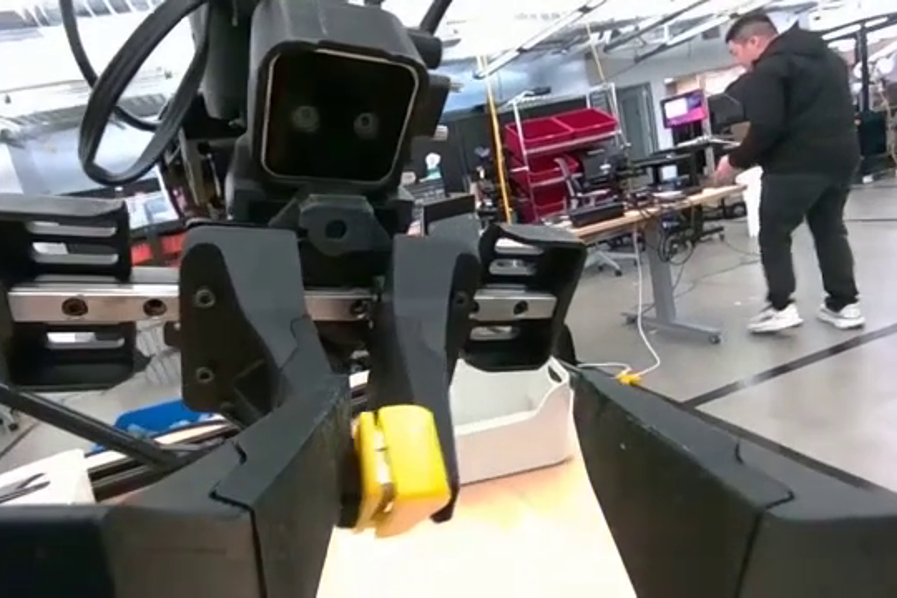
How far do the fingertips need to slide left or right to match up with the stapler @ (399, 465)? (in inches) 0.5 left
